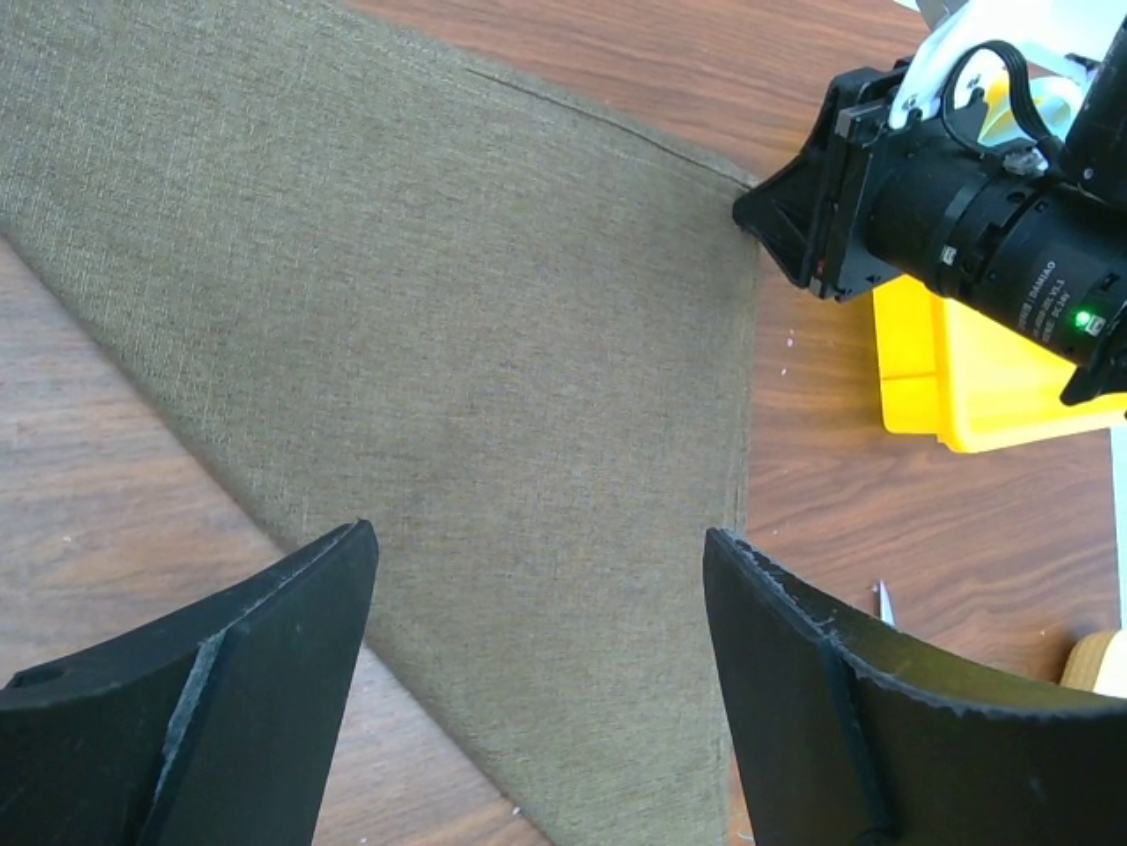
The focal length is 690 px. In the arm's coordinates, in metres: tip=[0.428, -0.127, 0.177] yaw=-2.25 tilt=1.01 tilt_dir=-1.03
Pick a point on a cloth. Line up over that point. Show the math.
Cloth: at (425, 295)
Going straight down, the gripper lands at: (362, 512)
Offset right in the picture ≈ 0.024 m
Offset up in the picture ≈ 0.095 m
Picture right, in the arm's axes = (cos(yaw), sin(yaw)) = (cos(-2.25), sin(-2.25)) = (-0.628, -0.778)
Picture up, in the arm's axes = (-sin(yaw), cos(yaw)) = (0.778, -0.628)
Move = offset right · picture right + offset up · picture up = 0.024 · (-0.628, -0.778) + 0.095 · (0.778, -0.628) = (0.059, -0.078) m
New position = tip + move = (0.428, -0.127) + (0.059, -0.078) = (0.487, -0.205) m
Distance to move = √(0.059² + (-0.078)²) = 0.098 m
Lined up already (within 0.02 m)? 0.098 ≥ 0.02, so no
